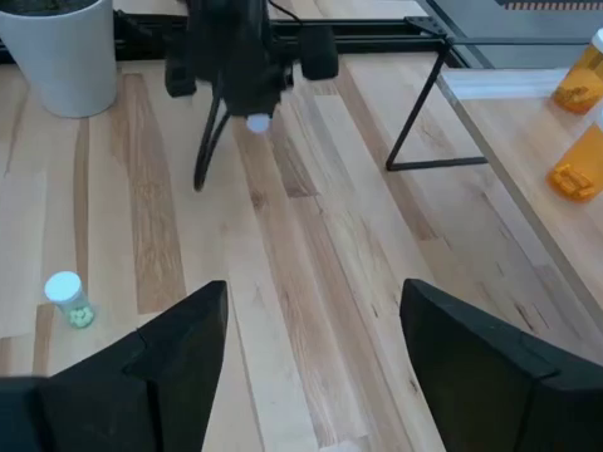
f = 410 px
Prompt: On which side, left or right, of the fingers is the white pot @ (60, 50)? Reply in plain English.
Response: The answer is left.

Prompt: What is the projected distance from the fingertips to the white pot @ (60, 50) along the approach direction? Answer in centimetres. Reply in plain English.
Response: Still 37.0 cm.

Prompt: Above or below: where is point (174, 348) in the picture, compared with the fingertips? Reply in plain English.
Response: Point (174, 348) appears below the fingertips in the picture.

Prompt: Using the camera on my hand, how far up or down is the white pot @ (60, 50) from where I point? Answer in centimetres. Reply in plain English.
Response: It's 8.2 cm up.

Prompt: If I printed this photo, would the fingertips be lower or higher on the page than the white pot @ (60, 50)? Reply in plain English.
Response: In the photo, the fingertips appear lower than the white pot @ (60, 50).

